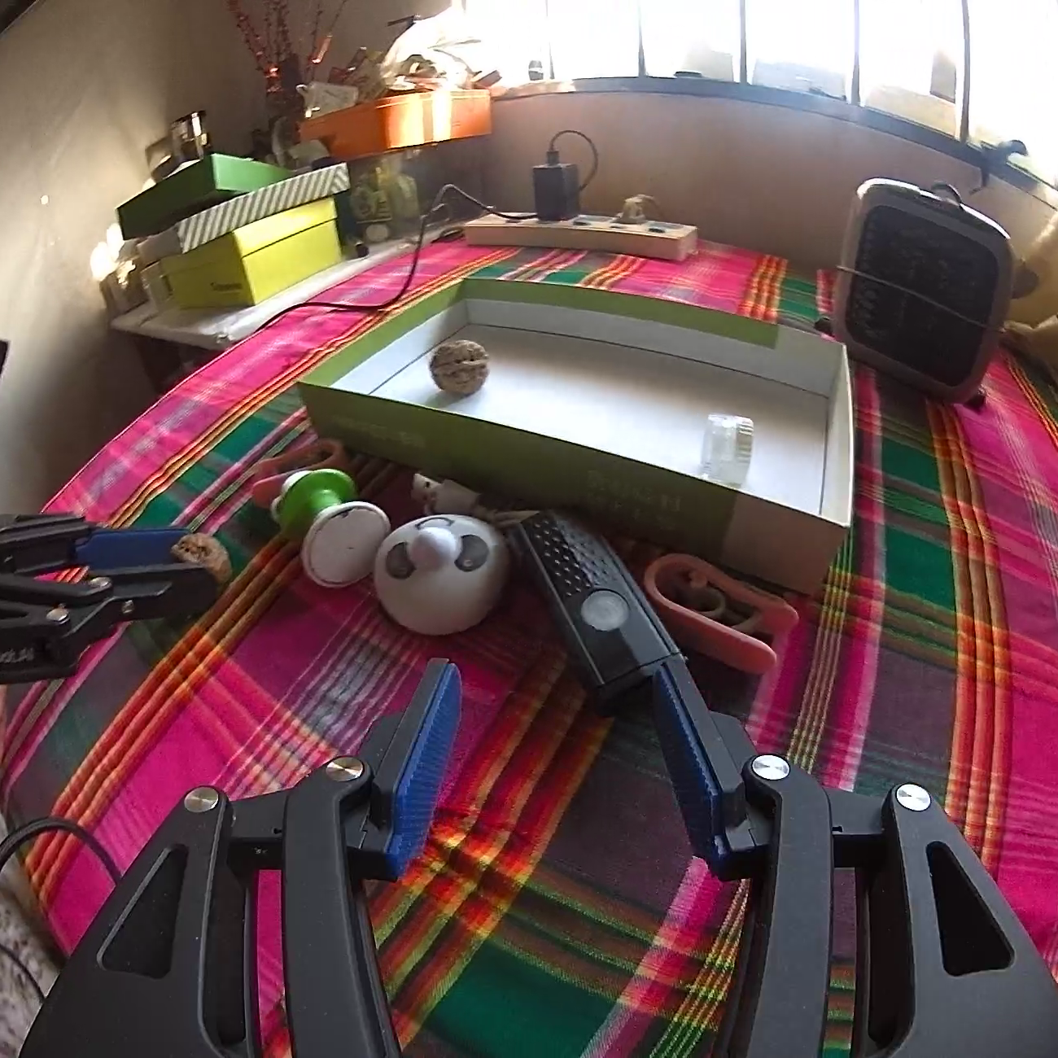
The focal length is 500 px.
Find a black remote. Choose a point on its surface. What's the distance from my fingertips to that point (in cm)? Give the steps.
Where the fingertips would meet: at (554, 684), depth: about 12.9 cm
Black remote: at (616, 637), depth: about 13.0 cm
Forward = object depth - fingertip depth = 13.0 - 12.9 = 0.1 cm
Right of the fingertips: about 1.6 cm
Down from the fingertips: about -1.2 cm
Distance = sqrt(forward^2 + right^2 + down^2) = sqrt(0.1^2 + 1.6^2 + (-1.2)^2) = 2.0 cm
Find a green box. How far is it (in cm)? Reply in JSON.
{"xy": [218, 177], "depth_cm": 30.6}
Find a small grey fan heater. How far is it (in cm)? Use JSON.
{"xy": [923, 291], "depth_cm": 21.0}
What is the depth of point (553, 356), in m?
0.28
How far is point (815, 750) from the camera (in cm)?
12.4
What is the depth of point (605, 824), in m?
0.12
